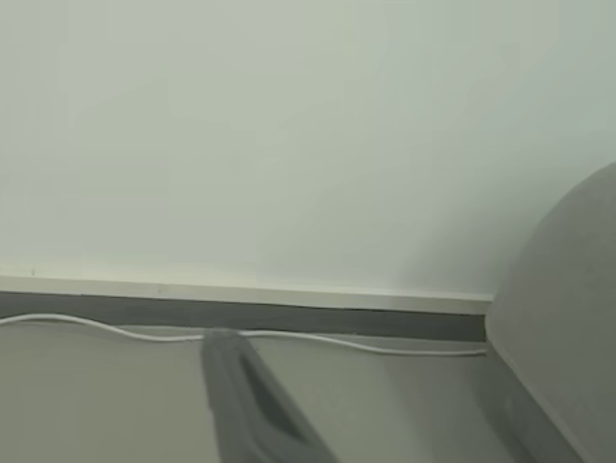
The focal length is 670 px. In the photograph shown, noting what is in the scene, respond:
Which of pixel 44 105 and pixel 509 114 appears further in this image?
pixel 509 114

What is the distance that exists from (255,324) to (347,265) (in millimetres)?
139

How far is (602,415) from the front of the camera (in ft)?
2.173

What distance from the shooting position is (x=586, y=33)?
0.822 meters

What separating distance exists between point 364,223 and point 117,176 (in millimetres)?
310

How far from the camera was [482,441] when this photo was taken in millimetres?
842

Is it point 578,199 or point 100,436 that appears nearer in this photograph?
point 100,436

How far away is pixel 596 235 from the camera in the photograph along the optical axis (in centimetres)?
71.6

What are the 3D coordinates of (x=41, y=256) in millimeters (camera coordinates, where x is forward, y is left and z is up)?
(783, 319, -26)

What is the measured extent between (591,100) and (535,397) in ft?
1.124

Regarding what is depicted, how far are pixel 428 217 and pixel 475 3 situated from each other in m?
0.250

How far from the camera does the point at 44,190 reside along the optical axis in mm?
739

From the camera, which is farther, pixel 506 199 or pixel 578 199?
pixel 506 199

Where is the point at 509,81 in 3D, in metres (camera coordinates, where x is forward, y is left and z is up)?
(0.830, -0.206, 0.157)

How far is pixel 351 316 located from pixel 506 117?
0.299 m

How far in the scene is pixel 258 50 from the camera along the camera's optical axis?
0.729 metres

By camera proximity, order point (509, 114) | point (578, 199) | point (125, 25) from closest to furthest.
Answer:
point (125, 25) → point (578, 199) → point (509, 114)

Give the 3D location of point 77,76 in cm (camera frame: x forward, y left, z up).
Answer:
(68.3, 23.3, 16.6)

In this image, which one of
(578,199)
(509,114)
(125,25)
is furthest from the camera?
(509,114)

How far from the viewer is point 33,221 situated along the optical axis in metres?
0.756

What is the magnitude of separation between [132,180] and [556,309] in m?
0.449

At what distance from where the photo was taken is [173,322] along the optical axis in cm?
87.5

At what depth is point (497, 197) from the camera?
35.89 inches
